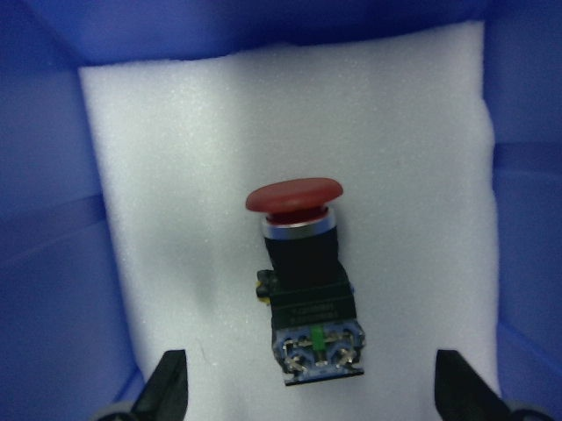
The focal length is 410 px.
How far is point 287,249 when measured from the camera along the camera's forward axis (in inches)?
6.62

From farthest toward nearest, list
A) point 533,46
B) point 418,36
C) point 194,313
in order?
point 194,313
point 418,36
point 533,46

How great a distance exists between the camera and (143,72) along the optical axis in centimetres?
18.0

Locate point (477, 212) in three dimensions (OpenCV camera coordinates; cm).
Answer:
(9.2, 0.1, 19.3)

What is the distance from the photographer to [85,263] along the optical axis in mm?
174

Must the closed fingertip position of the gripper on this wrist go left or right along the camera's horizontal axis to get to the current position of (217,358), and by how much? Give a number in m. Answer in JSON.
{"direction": "left", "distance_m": 0.046}

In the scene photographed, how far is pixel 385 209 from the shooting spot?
193 millimetres

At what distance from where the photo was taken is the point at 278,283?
0.584 feet

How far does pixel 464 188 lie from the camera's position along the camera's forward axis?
0.191 meters

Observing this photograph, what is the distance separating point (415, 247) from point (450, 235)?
0.057ft

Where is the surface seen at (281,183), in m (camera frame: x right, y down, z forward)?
(-0.002, -0.012, 0.184)

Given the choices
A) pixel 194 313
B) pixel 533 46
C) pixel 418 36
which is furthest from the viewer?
pixel 194 313

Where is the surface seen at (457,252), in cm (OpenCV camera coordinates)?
(8.4, 2.1, 19.6)

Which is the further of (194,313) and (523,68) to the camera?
(194,313)

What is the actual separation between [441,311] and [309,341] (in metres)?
0.072

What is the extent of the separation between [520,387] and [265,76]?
18.0 centimetres

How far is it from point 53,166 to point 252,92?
0.287 ft

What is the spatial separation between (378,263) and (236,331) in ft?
0.253

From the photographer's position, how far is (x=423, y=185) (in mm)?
191

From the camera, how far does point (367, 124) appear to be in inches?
7.33

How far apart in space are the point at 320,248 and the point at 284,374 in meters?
0.078

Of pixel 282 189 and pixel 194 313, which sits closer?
pixel 282 189

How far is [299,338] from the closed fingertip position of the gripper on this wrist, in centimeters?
1.6

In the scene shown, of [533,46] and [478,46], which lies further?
[478,46]

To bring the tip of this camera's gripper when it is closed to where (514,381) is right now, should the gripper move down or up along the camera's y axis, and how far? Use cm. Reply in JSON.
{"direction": "down", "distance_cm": 2.0}

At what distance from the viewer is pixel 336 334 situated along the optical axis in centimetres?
17.6

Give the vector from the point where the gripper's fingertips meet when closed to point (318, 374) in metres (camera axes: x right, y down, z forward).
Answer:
(0.003, 0.014, 0.019)
